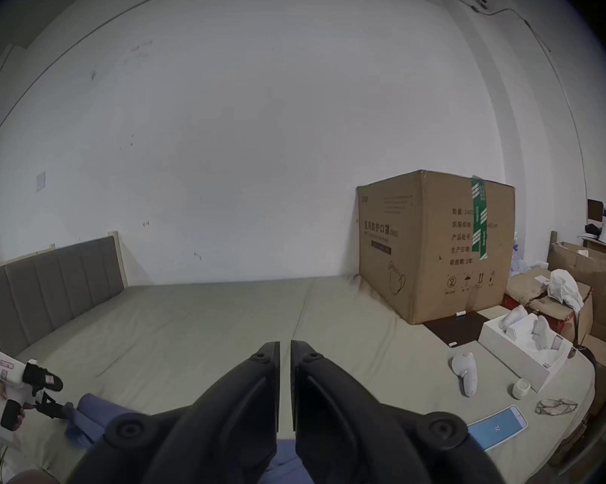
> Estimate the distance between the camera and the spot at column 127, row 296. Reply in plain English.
It's 0.912 meters away.
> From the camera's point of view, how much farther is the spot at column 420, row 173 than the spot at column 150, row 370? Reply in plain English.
Around 0.168 meters, I think.
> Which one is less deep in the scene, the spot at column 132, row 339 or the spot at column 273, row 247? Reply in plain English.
The spot at column 132, row 339 is in front.
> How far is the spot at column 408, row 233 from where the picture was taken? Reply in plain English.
0.669 meters or so.
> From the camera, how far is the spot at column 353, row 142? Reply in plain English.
Its depth is about 1.128 meters.
